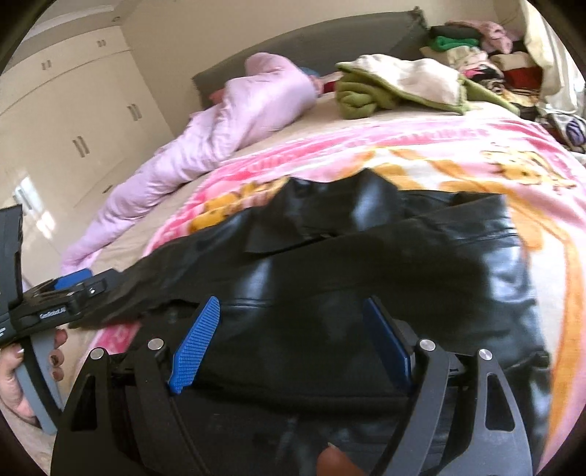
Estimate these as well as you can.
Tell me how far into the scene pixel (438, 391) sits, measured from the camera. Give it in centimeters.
I'd estimate 4 centimeters.

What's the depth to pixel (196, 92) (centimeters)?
It's roughly 187 centimeters from the lens.

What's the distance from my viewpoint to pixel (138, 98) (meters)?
I'd say 1.76 meters.

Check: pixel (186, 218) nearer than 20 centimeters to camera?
no

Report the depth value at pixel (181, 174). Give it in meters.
0.70 meters.

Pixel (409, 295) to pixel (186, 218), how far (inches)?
~18 inches

